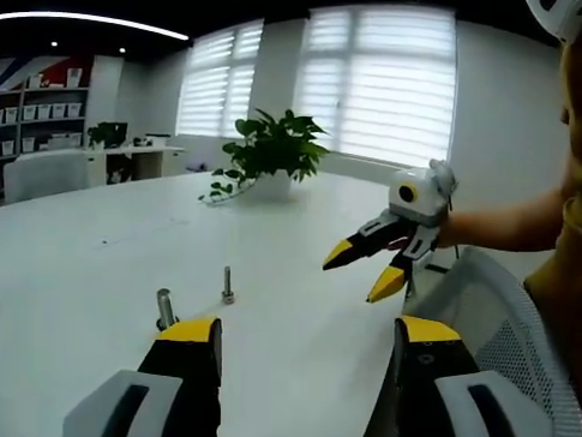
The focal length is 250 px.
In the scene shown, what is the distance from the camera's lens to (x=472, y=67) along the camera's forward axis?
154.8 cm

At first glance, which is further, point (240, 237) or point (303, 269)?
point (240, 237)

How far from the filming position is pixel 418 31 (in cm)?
174.9

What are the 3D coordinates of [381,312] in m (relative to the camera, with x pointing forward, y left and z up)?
(0.392, -0.151, -0.161)

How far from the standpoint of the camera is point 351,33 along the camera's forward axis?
6.874 ft

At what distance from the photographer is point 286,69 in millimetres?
2534

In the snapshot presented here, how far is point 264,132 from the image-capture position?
95.6 centimetres

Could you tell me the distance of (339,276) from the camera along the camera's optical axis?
497mm

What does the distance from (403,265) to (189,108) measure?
4.117 m

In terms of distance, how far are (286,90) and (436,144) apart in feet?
5.539

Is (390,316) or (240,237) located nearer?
(390,316)

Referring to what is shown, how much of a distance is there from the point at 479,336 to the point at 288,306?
28.1 centimetres

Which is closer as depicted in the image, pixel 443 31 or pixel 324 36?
pixel 443 31

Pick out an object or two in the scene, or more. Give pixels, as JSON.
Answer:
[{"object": "windows", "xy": [383, 72]}, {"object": "ceiling strip", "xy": [61, 15]}]

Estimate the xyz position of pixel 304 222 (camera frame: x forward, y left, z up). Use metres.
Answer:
(0.800, -0.042, -0.013)

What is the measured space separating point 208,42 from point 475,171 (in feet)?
13.077

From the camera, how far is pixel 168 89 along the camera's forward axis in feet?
12.002

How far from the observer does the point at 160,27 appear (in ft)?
8.907
